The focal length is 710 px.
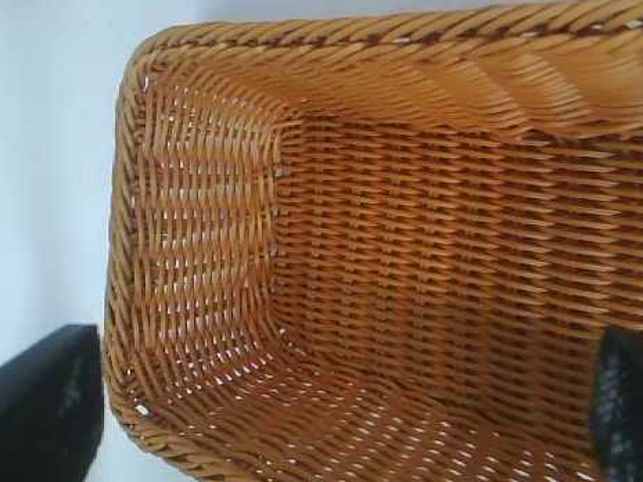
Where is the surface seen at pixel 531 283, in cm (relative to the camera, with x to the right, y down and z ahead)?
(8.4, 1.7, 28.3)

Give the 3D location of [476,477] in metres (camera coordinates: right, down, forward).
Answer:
(0.059, 0.090, 0.277)

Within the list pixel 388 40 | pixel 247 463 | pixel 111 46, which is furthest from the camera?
pixel 111 46

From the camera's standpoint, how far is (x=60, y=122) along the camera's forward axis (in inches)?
19.97

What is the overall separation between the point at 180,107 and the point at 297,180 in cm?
6.8

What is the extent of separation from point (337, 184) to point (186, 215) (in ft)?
0.248

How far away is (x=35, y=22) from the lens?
52.6cm

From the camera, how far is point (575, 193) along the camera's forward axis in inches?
10.55

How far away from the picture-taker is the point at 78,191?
1.626ft

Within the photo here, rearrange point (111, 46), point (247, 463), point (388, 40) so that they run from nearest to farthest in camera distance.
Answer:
point (388, 40)
point (247, 463)
point (111, 46)

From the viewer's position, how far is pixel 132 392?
1.135ft

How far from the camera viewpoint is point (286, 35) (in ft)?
0.853

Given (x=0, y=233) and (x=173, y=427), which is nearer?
(x=173, y=427)

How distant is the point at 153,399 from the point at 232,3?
0.707 feet

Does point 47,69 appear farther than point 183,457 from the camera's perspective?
Yes

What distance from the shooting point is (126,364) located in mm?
347

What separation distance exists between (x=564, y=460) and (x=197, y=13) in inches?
12.02

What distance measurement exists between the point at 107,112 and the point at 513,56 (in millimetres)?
335

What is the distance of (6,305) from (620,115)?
47.8 centimetres

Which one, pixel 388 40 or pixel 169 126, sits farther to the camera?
pixel 169 126

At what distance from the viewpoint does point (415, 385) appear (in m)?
0.321

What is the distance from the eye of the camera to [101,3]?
0.473m

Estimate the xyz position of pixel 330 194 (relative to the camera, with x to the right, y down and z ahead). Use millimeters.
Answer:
(4, -23, 348)
